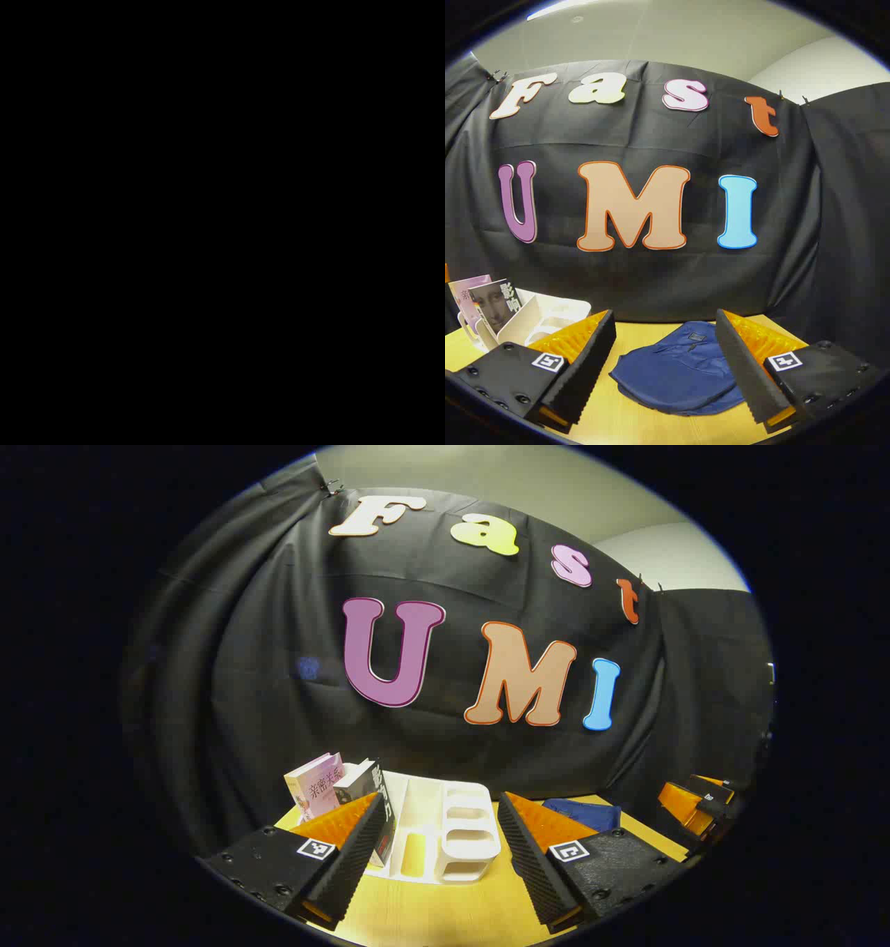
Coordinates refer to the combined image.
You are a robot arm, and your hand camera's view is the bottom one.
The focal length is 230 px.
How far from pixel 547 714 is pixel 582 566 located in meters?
0.563

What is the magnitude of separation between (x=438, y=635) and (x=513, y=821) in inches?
20.52

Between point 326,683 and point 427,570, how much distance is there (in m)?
0.452

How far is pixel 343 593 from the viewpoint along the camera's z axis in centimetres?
50.9

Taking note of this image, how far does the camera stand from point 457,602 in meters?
0.537

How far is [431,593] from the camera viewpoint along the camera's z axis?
0.529 m

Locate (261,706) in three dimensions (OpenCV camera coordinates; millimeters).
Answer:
(-529, 19, 482)

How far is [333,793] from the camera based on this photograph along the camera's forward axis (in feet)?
1.207

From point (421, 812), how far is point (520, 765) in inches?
14.44

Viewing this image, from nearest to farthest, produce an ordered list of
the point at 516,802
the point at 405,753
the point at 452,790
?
the point at 516,802
the point at 452,790
the point at 405,753

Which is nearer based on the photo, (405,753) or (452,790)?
(452,790)

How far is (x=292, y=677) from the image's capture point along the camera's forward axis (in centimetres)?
53.3

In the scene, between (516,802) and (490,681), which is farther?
(490,681)

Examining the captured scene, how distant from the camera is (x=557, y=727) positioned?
0.653 m

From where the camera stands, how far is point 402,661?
0.556m

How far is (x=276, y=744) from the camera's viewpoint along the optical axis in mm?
519

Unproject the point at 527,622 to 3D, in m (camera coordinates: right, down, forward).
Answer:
(0.229, -0.244, 0.552)
